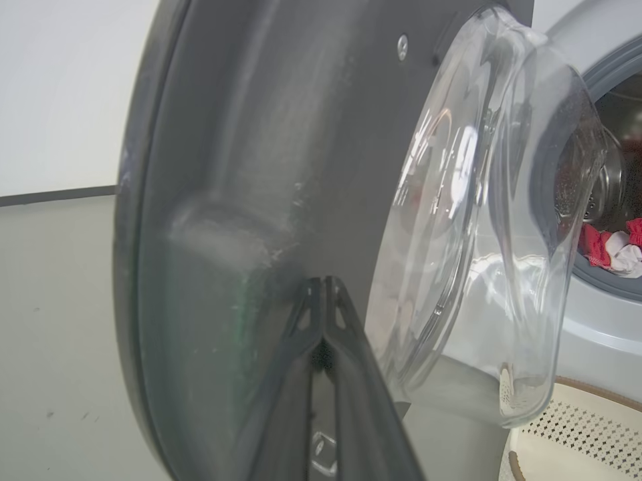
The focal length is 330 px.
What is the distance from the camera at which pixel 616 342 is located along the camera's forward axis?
45.1 centimetres

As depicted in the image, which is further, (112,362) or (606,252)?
(112,362)

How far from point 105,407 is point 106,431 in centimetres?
4.8

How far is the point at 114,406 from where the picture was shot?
573mm

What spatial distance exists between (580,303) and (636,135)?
37.7 centimetres

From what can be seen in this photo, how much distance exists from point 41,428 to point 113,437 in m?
0.133

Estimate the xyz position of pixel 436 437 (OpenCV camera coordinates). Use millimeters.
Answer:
(190, 326, 534)

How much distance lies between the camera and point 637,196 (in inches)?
24.49

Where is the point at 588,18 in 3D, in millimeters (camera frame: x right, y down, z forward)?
(283, -235, 318)

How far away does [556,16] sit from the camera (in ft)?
1.054

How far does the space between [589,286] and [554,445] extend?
295mm

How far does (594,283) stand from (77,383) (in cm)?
89.1

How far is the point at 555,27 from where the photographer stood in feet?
1.083

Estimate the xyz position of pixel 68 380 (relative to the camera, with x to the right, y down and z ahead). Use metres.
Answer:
(-0.481, 0.268, 0.611)

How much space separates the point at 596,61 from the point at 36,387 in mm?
1000

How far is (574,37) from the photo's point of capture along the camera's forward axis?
334 mm

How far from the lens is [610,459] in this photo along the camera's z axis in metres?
0.501

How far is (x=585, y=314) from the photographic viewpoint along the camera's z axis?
1.541 ft

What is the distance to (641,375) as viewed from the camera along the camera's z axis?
44.3cm
